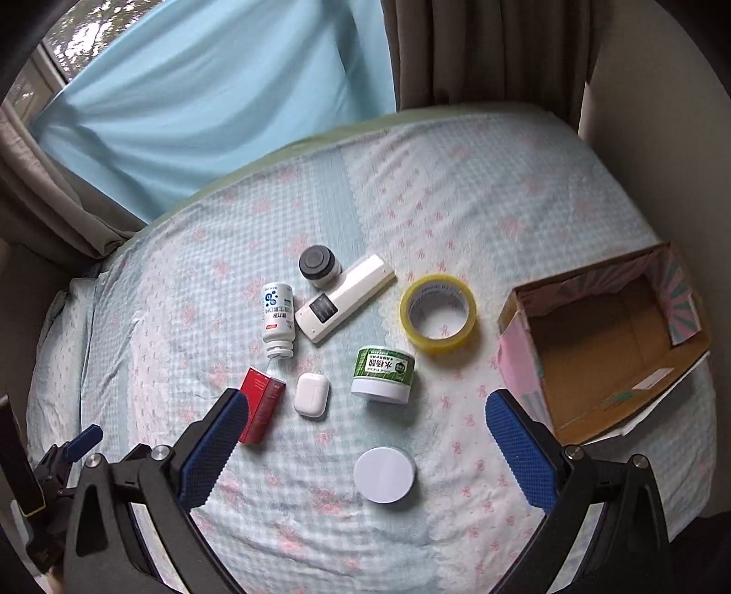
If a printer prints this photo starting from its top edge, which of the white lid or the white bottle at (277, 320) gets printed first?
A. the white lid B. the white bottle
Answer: B.
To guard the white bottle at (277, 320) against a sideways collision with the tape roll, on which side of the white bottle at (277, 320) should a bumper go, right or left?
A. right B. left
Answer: A.
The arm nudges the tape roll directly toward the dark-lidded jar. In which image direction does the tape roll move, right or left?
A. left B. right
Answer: A.
